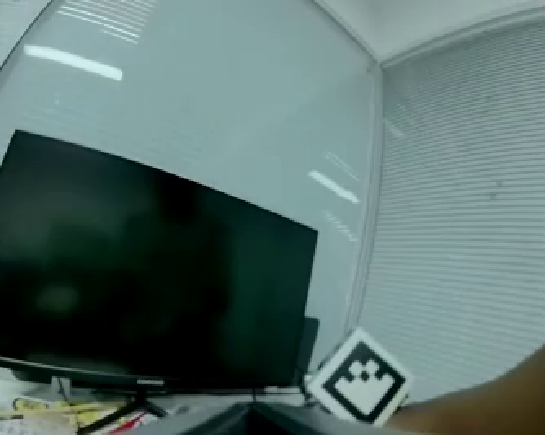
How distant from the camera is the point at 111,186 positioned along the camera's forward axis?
0.362 meters

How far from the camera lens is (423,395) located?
64.6cm

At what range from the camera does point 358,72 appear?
1.225 m

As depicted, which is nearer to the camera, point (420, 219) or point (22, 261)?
point (22, 261)

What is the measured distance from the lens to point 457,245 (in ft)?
2.632

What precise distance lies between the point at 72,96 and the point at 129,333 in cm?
55.8

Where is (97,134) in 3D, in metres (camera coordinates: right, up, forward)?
(-0.393, 0.216, 0.499)

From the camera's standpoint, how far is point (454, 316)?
0.707m

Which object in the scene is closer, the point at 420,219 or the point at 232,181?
the point at 232,181

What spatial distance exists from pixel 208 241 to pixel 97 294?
214 millimetres

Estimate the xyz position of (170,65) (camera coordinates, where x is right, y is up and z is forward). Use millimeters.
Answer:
(-263, 435, 634)

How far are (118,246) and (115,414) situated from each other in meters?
0.330

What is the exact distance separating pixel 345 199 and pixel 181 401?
91.7cm

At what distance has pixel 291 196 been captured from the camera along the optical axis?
0.842 metres

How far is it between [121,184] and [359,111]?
3.690 ft

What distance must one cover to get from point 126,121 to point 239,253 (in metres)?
0.428

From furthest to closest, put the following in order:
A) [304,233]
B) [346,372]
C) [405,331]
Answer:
1. [405,331]
2. [304,233]
3. [346,372]

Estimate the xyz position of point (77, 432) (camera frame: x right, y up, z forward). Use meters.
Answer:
(-0.318, -0.335, 0.223)

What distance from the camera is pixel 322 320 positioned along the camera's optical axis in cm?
87.8

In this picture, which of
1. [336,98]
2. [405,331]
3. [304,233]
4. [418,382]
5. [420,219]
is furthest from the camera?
[336,98]

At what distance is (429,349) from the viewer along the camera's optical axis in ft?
2.340

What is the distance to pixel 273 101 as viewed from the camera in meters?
0.843

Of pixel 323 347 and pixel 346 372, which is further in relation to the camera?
pixel 323 347
